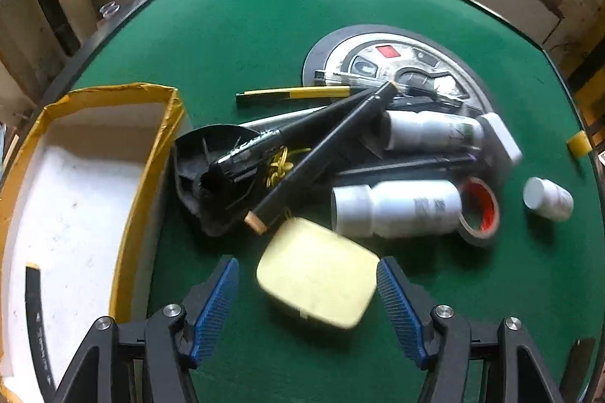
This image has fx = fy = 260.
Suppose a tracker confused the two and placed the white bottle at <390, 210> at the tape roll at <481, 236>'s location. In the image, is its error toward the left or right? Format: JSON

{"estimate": "right"}

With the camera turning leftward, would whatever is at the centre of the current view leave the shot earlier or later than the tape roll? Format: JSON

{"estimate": "later"}

